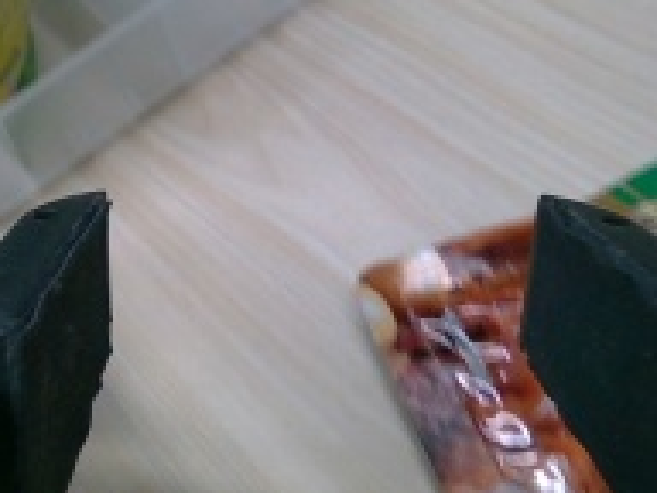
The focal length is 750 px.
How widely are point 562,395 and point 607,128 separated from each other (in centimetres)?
19.1

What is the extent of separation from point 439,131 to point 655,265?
197 millimetres

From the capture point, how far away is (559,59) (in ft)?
0.93

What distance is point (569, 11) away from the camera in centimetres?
29.7

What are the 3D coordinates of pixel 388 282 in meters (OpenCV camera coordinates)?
(0.018, 0.011, 0.236)

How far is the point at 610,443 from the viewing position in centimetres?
8.5

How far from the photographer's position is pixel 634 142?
0.848 feet

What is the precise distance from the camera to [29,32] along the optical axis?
287 mm

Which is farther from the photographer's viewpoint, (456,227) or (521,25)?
(521,25)

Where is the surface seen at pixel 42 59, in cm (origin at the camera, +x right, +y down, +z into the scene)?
(-13.5, -8.8, 33.4)

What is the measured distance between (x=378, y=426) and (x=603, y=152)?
0.12 meters

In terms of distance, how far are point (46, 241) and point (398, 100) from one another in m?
0.22

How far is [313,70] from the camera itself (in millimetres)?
302

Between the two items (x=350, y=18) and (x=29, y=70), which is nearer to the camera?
(x=29, y=70)

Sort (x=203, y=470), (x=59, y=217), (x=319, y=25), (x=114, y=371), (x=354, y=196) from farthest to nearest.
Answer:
(x=319, y=25) > (x=354, y=196) > (x=114, y=371) > (x=203, y=470) > (x=59, y=217)

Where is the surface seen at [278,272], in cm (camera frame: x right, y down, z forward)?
(-1.7, 0.8, 25.3)

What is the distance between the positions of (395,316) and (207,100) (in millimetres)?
129

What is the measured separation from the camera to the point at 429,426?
21.3 centimetres

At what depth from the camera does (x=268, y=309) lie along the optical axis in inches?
9.66

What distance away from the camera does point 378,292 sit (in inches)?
9.22

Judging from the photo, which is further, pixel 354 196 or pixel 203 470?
pixel 354 196

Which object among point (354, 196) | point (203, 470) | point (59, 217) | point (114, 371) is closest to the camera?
point (59, 217)

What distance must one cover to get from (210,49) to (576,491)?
20.7 centimetres
